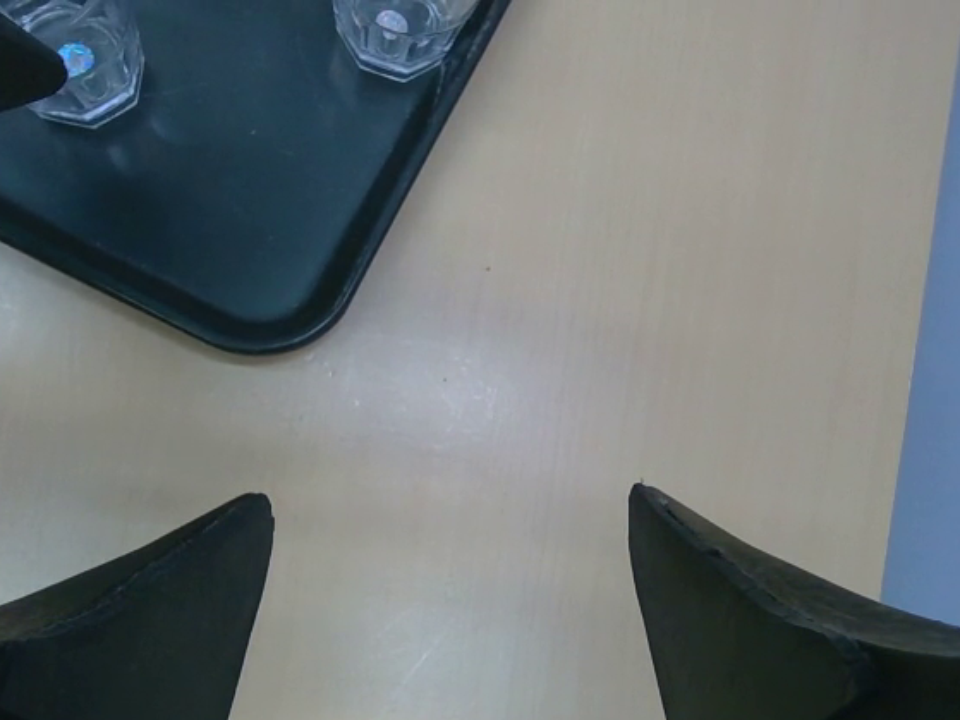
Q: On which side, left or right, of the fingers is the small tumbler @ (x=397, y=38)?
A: Left
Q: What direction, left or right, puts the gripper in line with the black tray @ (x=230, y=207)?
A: Left
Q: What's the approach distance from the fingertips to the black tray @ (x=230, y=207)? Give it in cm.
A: 15.3 centimeters
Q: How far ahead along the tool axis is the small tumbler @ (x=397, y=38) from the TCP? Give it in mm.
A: 217 millimeters
